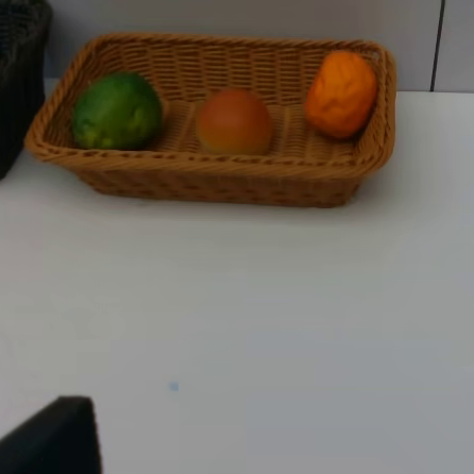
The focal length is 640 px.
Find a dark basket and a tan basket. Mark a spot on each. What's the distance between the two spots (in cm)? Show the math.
Dark basket: at (9, 95), depth ≈ 56.1 cm
Tan basket: at (308, 169), depth ≈ 49.3 cm
Gap in the image plane ≈ 27.0 cm
Depth gap = 56.1 − 49.3 = 6.8 cm
Distance = √(gap in the image plane² + depth gap²) = √(27.0² + 6.8²) = 27.8 cm
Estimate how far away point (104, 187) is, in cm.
55.7
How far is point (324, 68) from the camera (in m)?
0.573
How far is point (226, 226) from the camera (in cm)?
54.7
